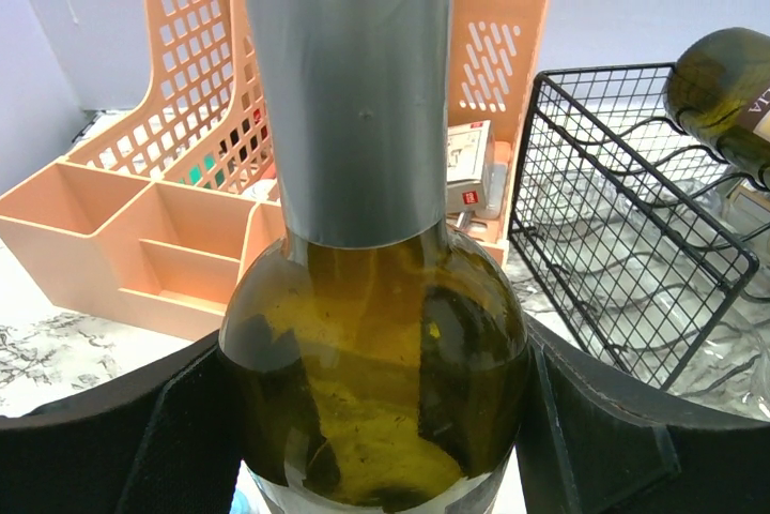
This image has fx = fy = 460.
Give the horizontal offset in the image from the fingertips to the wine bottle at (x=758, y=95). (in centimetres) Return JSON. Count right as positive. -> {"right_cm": 22.4}
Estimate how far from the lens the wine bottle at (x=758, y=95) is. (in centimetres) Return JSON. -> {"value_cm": 27.9}
